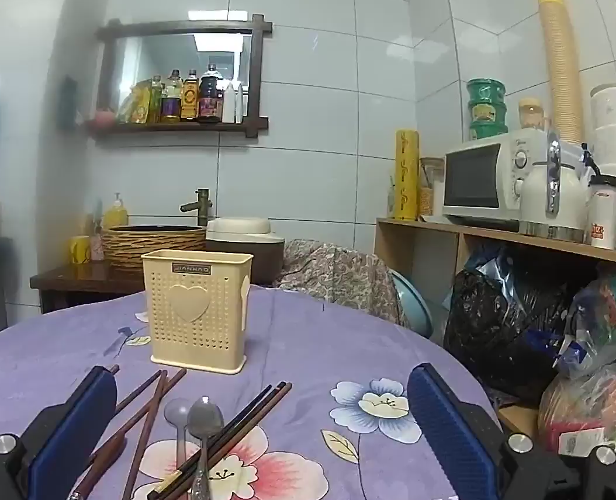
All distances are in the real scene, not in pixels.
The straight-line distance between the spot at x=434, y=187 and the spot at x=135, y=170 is 1.20 m.
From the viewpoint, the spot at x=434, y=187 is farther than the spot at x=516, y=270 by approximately 0.51 m.
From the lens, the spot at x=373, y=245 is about 1.59 m away.
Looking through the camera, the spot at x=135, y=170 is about 1.35 m away.
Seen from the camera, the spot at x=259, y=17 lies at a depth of 1.34 m.
